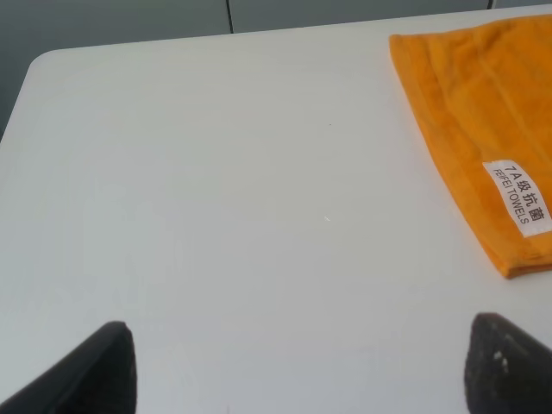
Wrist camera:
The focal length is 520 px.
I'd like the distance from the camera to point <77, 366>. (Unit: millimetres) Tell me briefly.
89 millimetres.
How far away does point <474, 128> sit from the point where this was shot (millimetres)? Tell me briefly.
About 515 millimetres from the camera.
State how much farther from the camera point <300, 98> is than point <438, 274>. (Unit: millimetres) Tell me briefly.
151 millimetres.
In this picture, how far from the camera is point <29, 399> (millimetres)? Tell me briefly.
Roughly 79 millimetres from the viewpoint.
